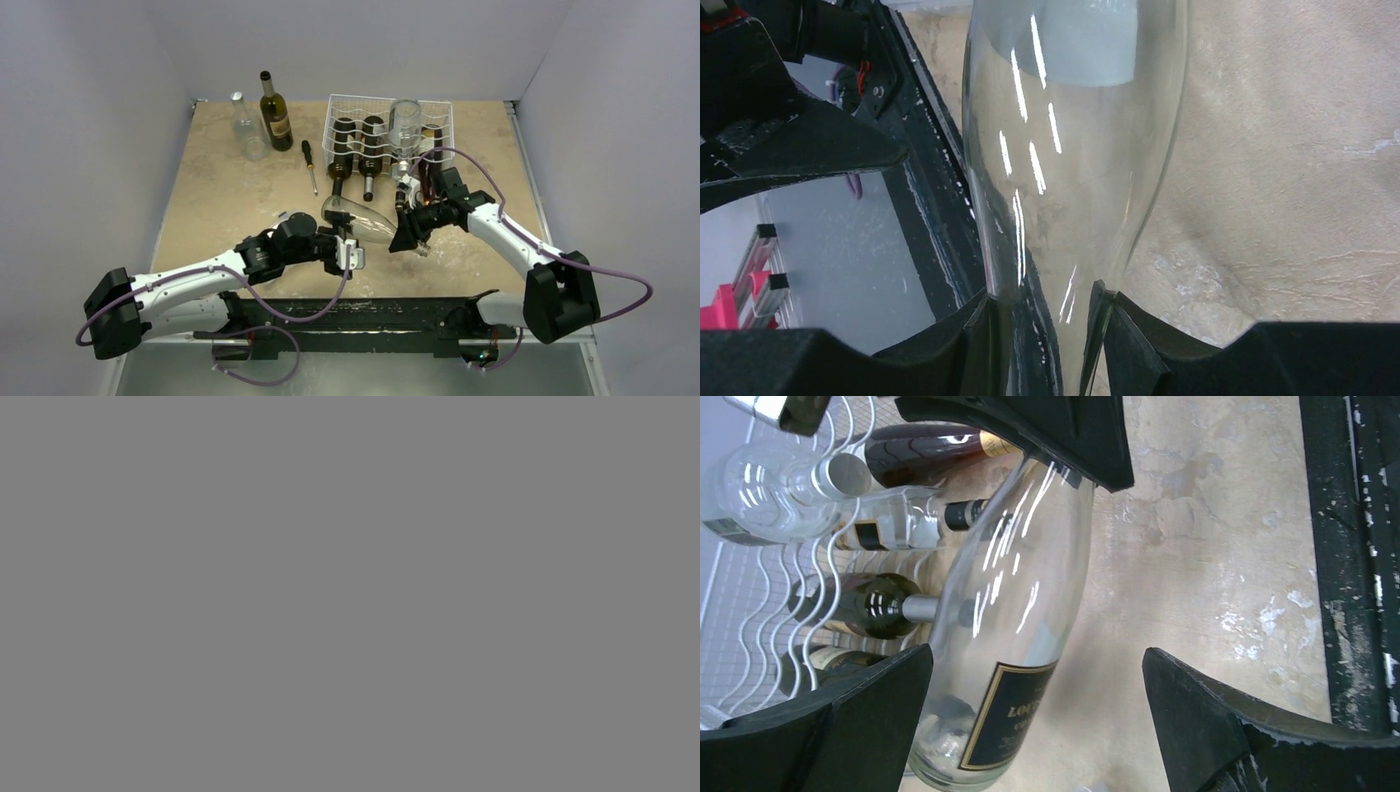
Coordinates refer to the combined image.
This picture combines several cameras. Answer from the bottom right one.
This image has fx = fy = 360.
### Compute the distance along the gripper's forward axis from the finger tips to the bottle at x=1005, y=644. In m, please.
0.024 m

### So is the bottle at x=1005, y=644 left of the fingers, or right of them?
Left

